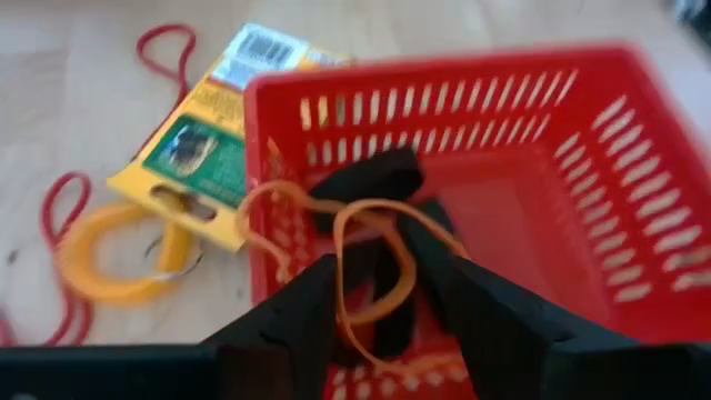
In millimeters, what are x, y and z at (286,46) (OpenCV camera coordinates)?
(-38, -84, 191)

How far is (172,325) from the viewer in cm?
14.7

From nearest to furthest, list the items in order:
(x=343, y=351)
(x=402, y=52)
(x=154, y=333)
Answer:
(x=343, y=351) < (x=154, y=333) < (x=402, y=52)

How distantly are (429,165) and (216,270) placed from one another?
108mm

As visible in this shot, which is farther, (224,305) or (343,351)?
(224,305)

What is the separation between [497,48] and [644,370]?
0.683 ft

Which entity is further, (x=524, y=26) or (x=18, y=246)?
(x=524, y=26)

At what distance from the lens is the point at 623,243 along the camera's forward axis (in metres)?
0.15

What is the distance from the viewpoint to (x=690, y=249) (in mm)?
123

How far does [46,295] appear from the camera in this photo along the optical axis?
151 mm

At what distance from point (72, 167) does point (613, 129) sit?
0.809ft

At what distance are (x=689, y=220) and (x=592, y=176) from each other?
0.04 m

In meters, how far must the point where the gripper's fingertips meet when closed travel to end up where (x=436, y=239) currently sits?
0.04

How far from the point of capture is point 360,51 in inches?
8.18

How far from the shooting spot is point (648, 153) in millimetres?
134

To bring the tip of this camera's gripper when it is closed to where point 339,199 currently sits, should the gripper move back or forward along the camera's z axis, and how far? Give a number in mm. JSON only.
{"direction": "forward", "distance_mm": 35}

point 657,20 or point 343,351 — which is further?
point 657,20

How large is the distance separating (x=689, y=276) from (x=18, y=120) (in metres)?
0.31

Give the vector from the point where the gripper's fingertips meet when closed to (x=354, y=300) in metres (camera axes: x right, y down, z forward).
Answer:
(-0.011, 0.019, 0.031)

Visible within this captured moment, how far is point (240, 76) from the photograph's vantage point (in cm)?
18.3

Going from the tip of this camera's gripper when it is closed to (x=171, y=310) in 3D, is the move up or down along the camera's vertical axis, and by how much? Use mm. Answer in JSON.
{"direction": "down", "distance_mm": 26}

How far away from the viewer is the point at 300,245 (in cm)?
13.1

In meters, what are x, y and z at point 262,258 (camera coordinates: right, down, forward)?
(-0.027, 0.015, 0.101)

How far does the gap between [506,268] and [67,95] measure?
0.790ft

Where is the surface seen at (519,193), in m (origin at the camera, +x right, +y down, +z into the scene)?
(0.077, -0.005, 0.170)

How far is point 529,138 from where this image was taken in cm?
17.6

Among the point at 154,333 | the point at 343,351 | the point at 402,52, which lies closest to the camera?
the point at 343,351
